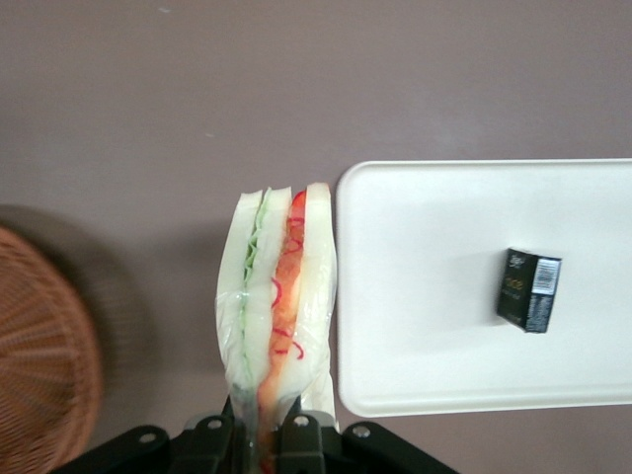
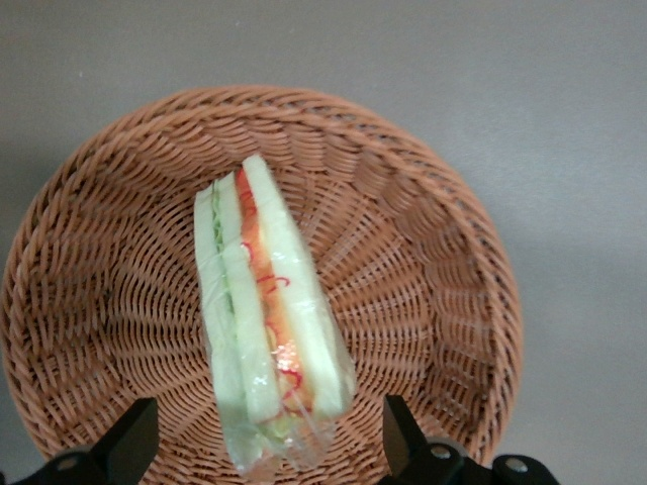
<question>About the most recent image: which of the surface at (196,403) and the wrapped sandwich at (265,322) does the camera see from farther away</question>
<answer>surface at (196,403)</answer>
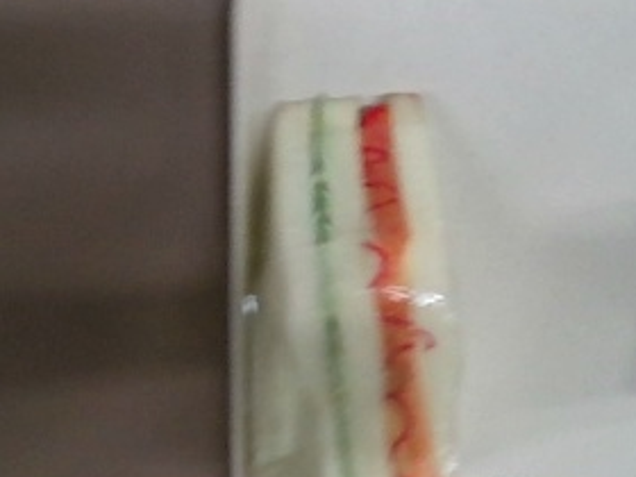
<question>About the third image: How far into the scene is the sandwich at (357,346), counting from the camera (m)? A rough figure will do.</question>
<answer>0.22</answer>
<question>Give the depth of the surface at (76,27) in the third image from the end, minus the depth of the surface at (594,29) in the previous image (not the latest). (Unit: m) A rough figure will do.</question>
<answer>0.12</answer>
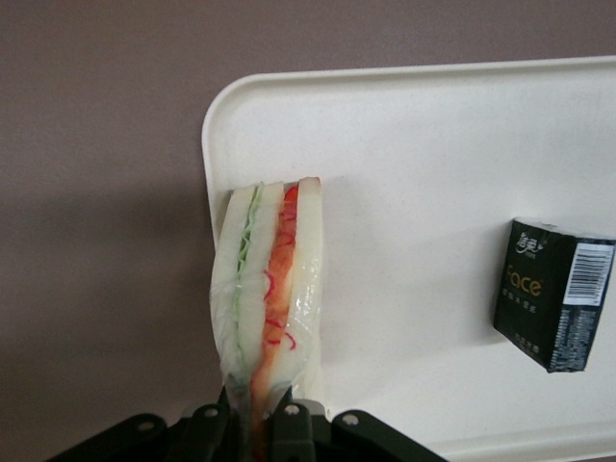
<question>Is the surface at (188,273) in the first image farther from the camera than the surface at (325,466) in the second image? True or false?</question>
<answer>true</answer>
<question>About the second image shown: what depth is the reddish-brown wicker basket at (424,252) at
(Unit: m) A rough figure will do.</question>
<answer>0.24</answer>
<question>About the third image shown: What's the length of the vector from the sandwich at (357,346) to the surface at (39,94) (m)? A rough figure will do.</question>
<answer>0.14</answer>
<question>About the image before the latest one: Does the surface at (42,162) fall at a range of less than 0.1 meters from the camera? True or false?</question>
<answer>false</answer>
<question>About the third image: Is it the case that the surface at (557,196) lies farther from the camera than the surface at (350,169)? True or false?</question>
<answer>true</answer>
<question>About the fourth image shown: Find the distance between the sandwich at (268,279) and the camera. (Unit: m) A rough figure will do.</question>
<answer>0.14</answer>
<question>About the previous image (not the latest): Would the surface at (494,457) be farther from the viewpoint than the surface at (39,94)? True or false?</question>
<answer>true</answer>
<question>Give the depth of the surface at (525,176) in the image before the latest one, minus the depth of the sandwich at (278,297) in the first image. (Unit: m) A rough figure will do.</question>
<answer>0.16</answer>
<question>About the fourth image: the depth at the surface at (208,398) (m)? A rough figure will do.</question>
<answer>0.24</answer>
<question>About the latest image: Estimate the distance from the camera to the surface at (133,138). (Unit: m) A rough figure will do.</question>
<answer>0.20</answer>
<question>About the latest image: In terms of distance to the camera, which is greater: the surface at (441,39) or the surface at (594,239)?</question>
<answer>surface at (441,39)</answer>
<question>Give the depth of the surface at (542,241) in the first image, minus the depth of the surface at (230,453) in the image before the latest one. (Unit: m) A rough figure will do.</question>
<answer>0.06</answer>
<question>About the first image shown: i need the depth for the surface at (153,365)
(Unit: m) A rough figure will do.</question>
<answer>0.39</answer>
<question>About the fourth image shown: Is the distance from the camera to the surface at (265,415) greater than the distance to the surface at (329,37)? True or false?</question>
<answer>false</answer>
